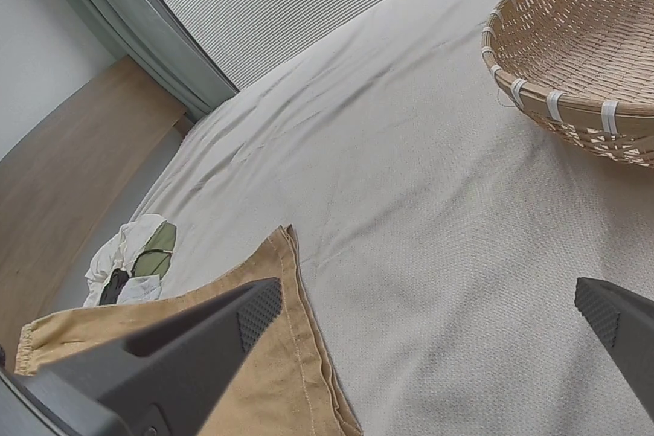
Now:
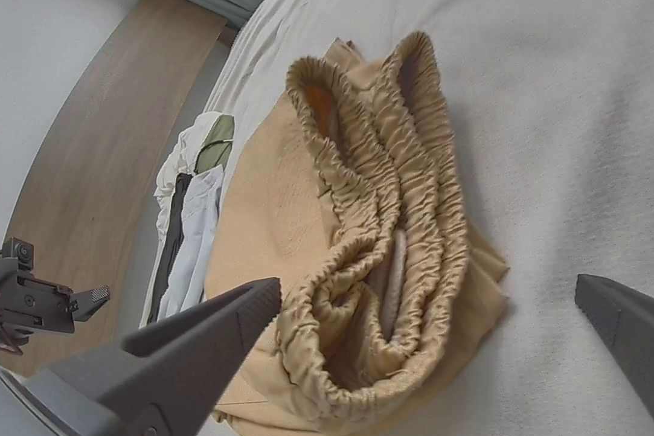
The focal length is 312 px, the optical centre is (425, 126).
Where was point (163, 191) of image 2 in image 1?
[95, 276]
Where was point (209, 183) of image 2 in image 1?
[145, 289]
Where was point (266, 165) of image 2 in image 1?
hidden
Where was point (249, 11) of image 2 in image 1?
[208, 107]
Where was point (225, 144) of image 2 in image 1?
[164, 254]
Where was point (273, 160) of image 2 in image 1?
hidden
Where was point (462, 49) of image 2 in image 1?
[364, 279]
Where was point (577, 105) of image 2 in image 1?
[415, 351]
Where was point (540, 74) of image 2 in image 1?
[402, 322]
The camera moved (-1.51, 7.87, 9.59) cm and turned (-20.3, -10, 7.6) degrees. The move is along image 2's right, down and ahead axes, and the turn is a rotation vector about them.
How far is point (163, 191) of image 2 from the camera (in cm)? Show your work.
Match in image 1: (95, 276)
Lens distortion: too large to triangulate
Estimated depth ≈ 56.1 cm
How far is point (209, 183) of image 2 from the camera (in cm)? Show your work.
Match in image 1: (145, 289)
Lens distortion: too large to triangulate
Estimated depth ≈ 45.7 cm
